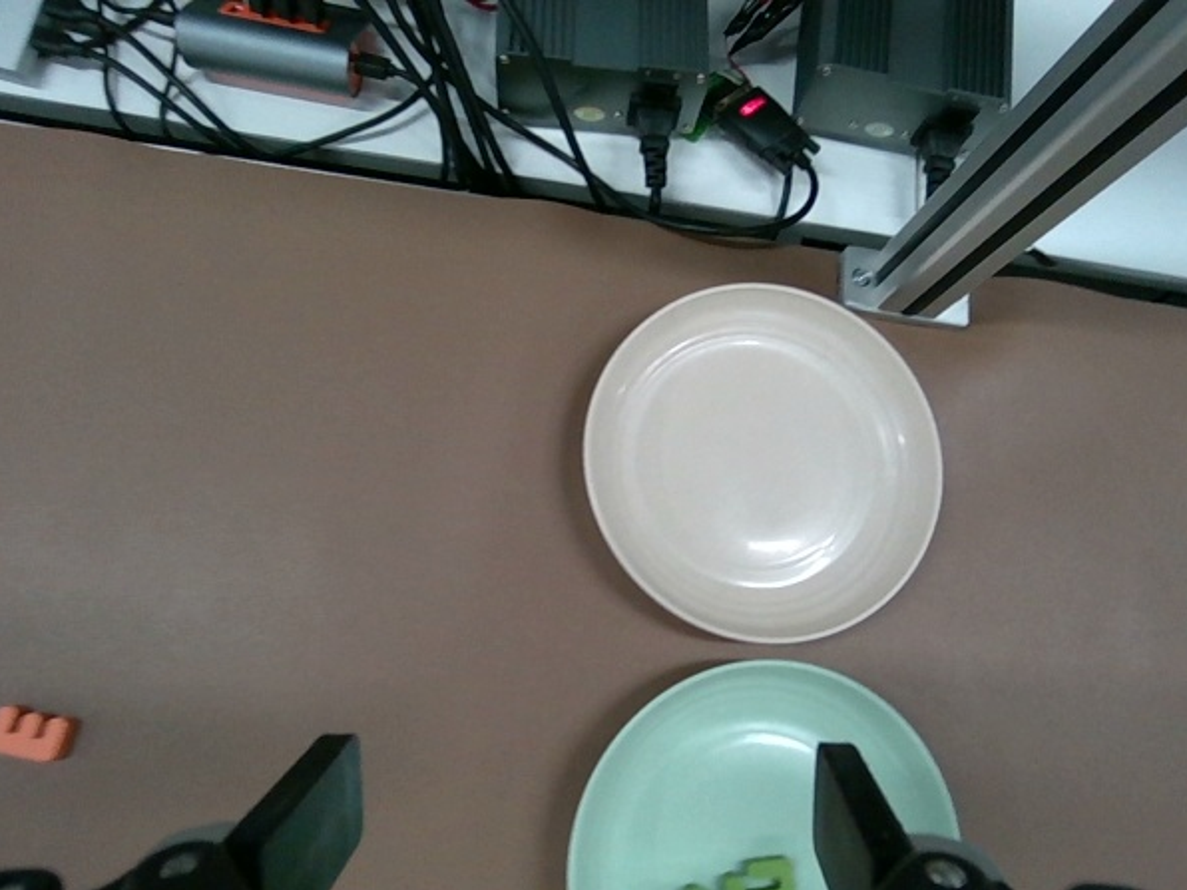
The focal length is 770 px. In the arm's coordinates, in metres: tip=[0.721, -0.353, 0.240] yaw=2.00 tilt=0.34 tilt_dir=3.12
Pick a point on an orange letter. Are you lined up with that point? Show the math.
Orange letter: pixel (30, 733)
Spot straight below the gripper: (550, 707)
Error right in the picture ~ -0.242 m
Error up in the picture ~ -0.006 m
Picture right, in the arm's axes = (cos(yaw), sin(yaw)) = (cos(2.00), sin(2.00)) = (-0.416, 0.909)
Picture up, in the arm's axes = (-sin(yaw), cos(yaw)) = (-0.909, -0.416)
Move = error right * picture right + error up * picture up = -0.242 * (-0.416, 0.909) + (-0.006) * (-0.909, -0.416) = (0.106, -0.217) m
New position = tip + move = (0.721, -0.353) + (0.106, -0.217) = (0.827, -0.570) m
Distance to move = sqrt(0.106**2 + (-0.217)**2) = 0.242 m
Lined up (within 0.02 m)? 0.242 >= 0.02, so no
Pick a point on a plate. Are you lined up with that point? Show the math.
Plate: pixel (731, 769)
Spot straight below the gripper: (550, 707)
Error right in the picture ~ 0.093 m
Error up in the picture ~ -0.034 m
Picture right, in the arm's axes = (cos(yaw), sin(yaw)) = (cos(2.00), sin(2.00)) = (-0.416, 0.909)
Picture up, in the arm's axes = (-sin(yaw), cos(yaw)) = (-0.909, -0.416)
Move = error right * picture right + error up * picture up = 0.093 * (-0.416, 0.909) + (-0.034) * (-0.909, -0.416) = (-0.008, 0.099) m
New position = tip + move = (0.721, -0.353) + (-0.008, 0.099) = (0.713, -0.254) m
Distance to move = sqrt((-0.008)**2 + 0.099**2) = 0.099 m
Lined up (within 0.02 m)? 0.099 >= 0.02, so no
